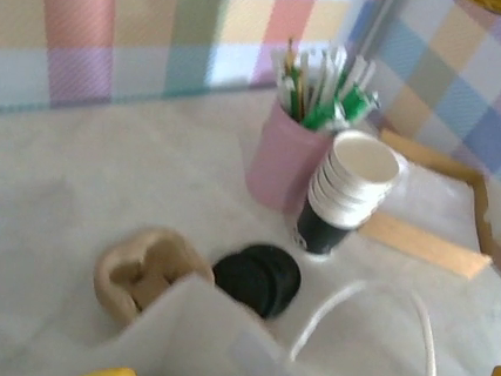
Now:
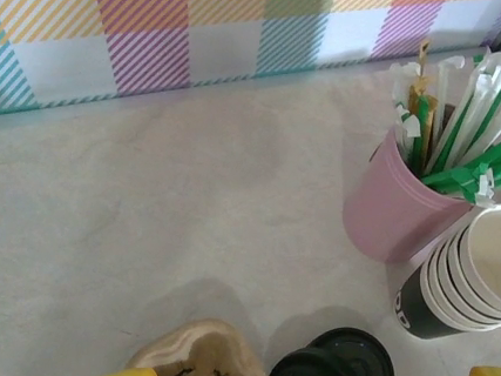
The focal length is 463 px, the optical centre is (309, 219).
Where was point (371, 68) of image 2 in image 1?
[252, 91]
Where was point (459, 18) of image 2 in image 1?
[312, 56]
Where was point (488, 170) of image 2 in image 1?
[339, 104]
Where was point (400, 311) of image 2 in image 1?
[298, 236]
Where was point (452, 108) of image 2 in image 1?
[313, 84]
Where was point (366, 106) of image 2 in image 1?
[252, 114]
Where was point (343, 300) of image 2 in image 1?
[254, 237]
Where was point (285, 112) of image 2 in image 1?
[191, 116]
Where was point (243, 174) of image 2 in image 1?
[164, 156]
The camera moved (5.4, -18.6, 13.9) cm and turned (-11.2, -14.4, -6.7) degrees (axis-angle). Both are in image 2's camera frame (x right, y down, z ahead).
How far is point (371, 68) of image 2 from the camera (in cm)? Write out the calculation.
Same point in image 1: (252, 91)
Lens distortion: small
With the camera's turn undone = (252, 91) rotated by (11.2, 14.4, 6.7) degrees = (392, -14)
Shift in y = -14 - 68 = -82 px
Pixels from centre = -14 - 219 = -233 px
Depth = (focal length * move down - pixels from centre * move ahead) / shift = (463 * (-18.6) - (-233) * 13.9) / (-82) = (-8611.8 - (-3238.7)) / (-82) = -5373.1 / (-82) = 65.5 cm
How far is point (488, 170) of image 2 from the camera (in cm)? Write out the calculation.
Same point in image 1: (339, 104)
Lens distortion: small
With the camera's turn undone = (339, 104) rotated by (11.2, 14.4, 6.7) degrees = (489, 4)
Shift in y = 4 - 170 = -166 px
Pixels from centre = 4 - 219 = -215 px
Depth = (focal length * move down - pixels from centre * move ahead) / shift = (463 * (-18.6) - (-215) * 13.9) / (-166) = (-8611.8 - (-2988.5)) / (-166) = -5623.3 / (-166) = 33.9 cm
